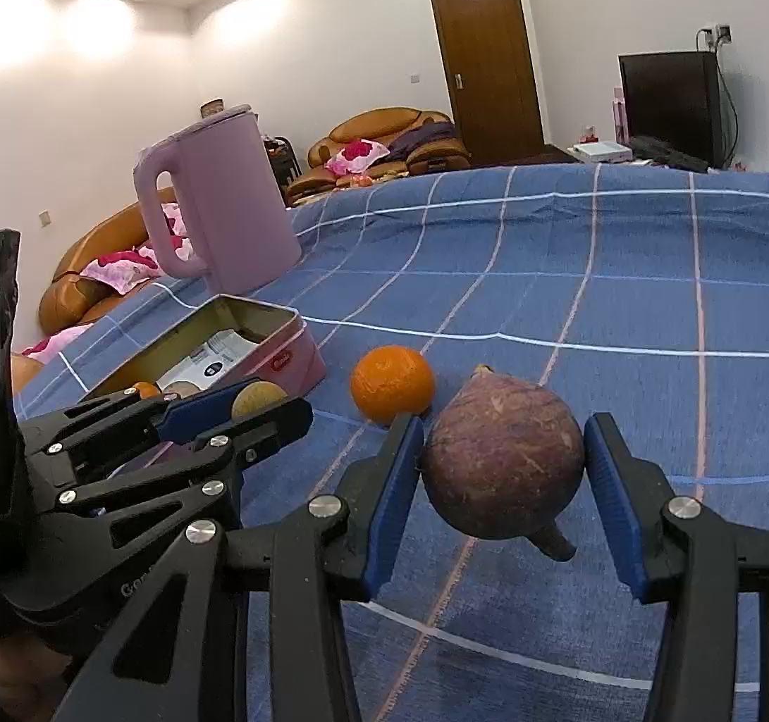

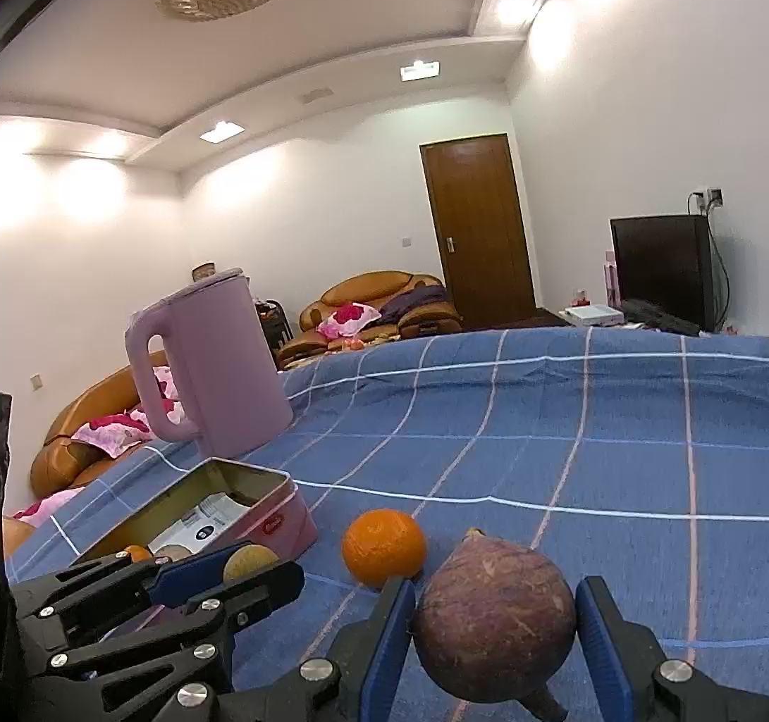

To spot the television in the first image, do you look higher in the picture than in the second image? Yes
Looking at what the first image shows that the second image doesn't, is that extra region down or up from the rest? Down
